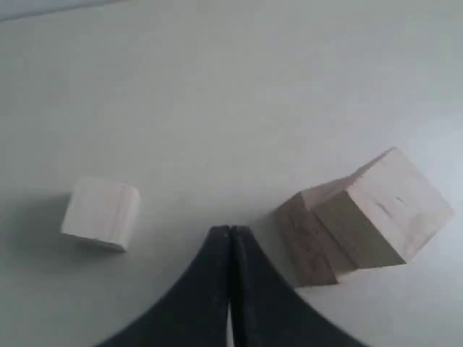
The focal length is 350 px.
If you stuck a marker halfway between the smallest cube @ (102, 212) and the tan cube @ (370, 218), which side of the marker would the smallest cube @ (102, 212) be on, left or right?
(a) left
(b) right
a

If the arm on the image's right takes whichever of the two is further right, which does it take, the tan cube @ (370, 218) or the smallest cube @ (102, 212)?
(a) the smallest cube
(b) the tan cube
b

